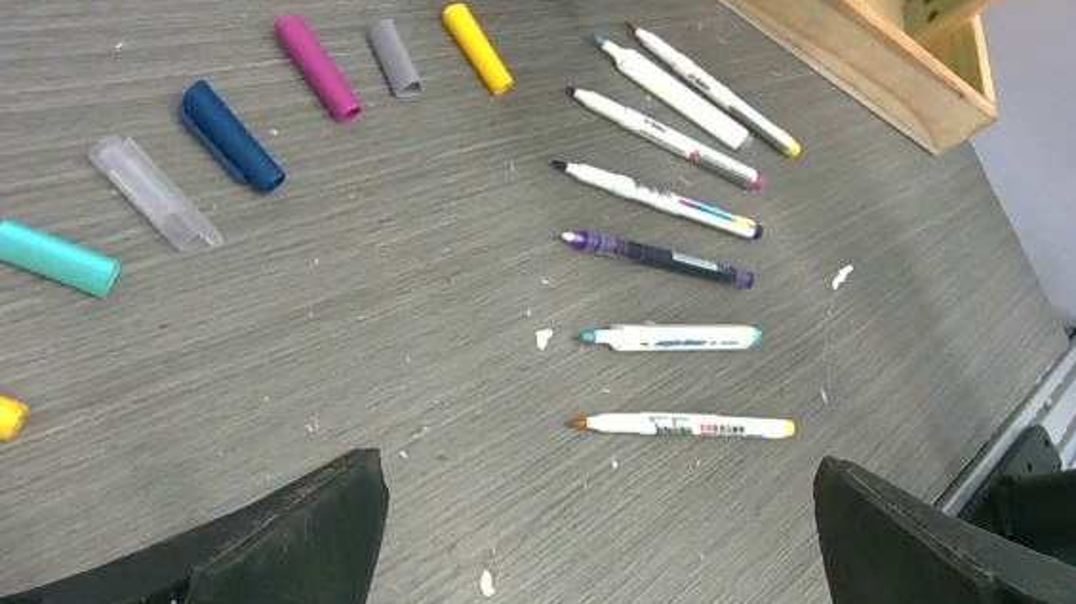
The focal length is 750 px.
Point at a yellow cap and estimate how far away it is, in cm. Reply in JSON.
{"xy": [459, 20], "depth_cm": 33.8}
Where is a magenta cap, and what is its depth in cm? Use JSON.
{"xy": [294, 33], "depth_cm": 28.5}
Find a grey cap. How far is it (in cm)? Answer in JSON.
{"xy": [387, 42], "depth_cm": 31.1}
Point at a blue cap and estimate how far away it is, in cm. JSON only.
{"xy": [204, 113], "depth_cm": 25.7}
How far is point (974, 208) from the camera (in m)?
0.619
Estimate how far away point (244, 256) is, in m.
0.260
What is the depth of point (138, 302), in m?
0.237
